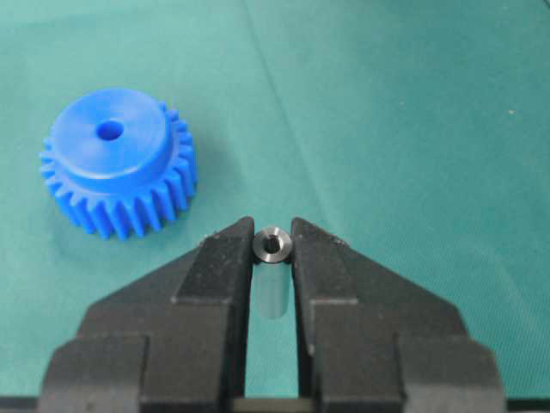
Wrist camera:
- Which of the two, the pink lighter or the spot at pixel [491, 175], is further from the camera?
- This image doesn't seem to have a pink lighter in it.
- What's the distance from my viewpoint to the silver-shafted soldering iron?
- The camera can't see the silver-shafted soldering iron from here.
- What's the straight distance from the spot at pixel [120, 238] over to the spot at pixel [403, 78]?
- 206mm.
